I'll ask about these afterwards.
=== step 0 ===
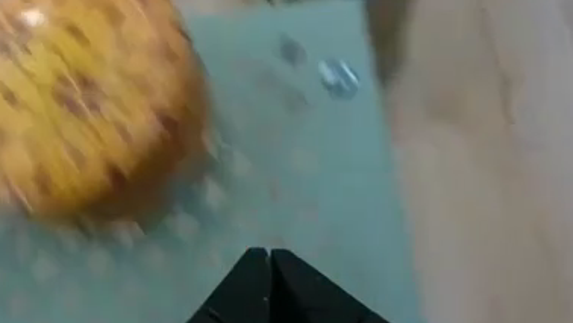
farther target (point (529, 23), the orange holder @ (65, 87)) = point (529, 23)
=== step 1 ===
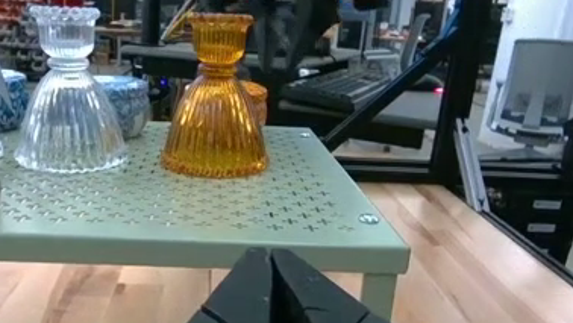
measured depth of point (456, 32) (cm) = 74.6
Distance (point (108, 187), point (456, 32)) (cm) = 62.4
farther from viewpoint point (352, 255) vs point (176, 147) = point (176, 147)
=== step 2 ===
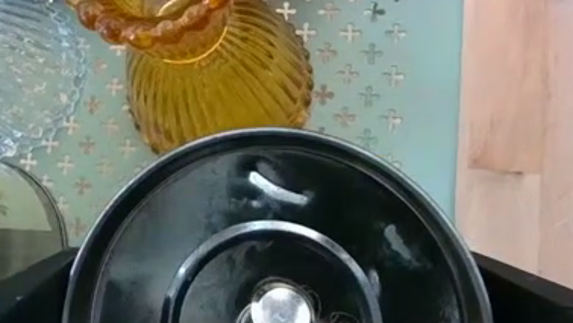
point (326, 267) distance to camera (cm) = 8.9
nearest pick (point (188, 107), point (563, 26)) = point (188, 107)
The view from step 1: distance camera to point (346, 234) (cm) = 22.8
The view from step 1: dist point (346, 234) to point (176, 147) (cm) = 12.9
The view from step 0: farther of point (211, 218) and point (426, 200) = point (426, 200)
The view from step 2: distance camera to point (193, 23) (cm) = 10.4
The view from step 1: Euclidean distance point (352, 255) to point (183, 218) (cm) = 8.0
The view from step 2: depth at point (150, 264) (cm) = 8.6
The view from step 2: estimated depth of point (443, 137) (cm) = 18.3
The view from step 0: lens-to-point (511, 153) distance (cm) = 29.4
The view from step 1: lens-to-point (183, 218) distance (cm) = 23.0
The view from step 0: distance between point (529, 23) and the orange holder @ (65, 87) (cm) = 30.8
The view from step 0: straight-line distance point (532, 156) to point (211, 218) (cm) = 22.6
